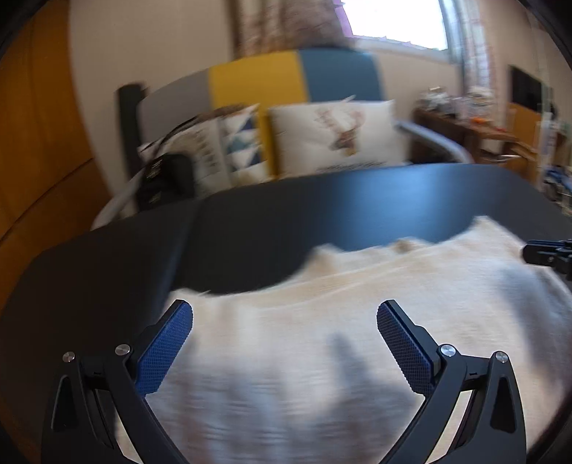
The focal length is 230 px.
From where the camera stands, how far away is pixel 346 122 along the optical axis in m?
0.76

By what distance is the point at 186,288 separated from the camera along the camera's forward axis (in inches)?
9.66

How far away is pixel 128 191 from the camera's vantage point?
70.7 centimetres

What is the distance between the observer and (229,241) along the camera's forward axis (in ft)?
1.00

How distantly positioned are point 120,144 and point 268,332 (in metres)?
1.47

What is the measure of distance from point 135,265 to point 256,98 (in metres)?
0.79

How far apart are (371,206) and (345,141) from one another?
1.789 feet

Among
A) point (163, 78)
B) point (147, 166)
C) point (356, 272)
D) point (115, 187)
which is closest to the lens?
point (356, 272)

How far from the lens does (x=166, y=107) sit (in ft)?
2.60

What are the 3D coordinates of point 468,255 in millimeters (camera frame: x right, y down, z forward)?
(197, 24, 180)

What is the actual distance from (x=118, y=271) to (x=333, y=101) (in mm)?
952

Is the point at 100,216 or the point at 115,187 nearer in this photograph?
the point at 100,216

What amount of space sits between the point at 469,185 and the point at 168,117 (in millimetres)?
1092

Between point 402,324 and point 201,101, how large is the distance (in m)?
1.01

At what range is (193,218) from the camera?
1.239ft

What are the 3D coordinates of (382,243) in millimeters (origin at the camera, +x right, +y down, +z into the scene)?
(119, 13, 257)

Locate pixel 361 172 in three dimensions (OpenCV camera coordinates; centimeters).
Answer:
(15.1, -12.0, 42.1)

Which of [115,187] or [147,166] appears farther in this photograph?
[115,187]

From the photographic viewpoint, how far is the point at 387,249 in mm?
222

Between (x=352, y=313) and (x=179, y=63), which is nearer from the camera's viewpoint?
(x=352, y=313)

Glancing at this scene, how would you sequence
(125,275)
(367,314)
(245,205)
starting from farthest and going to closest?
(245,205), (125,275), (367,314)

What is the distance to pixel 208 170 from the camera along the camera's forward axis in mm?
786

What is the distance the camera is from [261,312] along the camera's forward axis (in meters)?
0.17
